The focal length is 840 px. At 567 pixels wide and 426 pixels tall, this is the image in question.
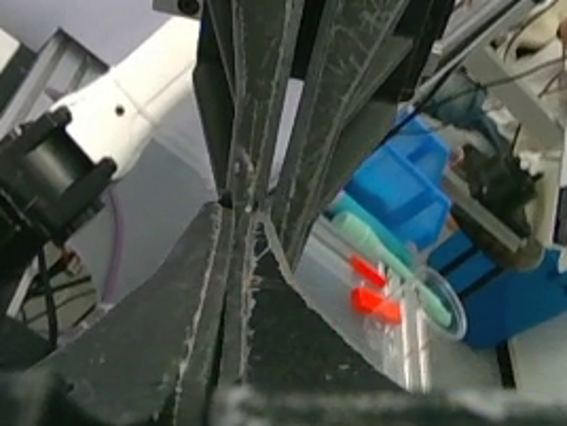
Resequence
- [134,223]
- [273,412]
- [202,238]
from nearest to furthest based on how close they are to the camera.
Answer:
[273,412] < [202,238] < [134,223]

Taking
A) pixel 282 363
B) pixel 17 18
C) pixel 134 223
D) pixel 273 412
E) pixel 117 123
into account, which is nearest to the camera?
pixel 273 412

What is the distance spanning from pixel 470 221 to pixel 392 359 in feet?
2.03

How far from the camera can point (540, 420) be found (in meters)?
0.03

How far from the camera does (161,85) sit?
0.56 m

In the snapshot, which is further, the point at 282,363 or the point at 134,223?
the point at 134,223

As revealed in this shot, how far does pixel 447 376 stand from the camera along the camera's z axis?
2.73 meters

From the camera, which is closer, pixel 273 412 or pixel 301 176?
pixel 273 412

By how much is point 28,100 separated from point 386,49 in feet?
2.19

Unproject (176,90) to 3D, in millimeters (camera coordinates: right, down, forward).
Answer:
(-73, -85, 566)

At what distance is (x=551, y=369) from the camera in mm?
2864

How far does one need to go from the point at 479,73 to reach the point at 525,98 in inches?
2.38

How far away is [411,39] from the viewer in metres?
0.21

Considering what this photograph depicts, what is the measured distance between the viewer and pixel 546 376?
9.422 ft

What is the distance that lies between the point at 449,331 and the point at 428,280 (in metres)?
0.12

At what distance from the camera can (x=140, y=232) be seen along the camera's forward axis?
80.2 centimetres

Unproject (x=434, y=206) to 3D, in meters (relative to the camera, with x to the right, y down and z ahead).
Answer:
(0.209, -0.011, 1.166)

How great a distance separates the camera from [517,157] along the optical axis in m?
1.52

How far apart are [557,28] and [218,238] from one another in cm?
79.0

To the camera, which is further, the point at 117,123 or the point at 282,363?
the point at 117,123

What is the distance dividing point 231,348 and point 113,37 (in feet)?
2.72

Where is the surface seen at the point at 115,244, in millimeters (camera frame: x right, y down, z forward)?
(-154, 28, 765)

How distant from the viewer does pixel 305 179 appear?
0.17 m
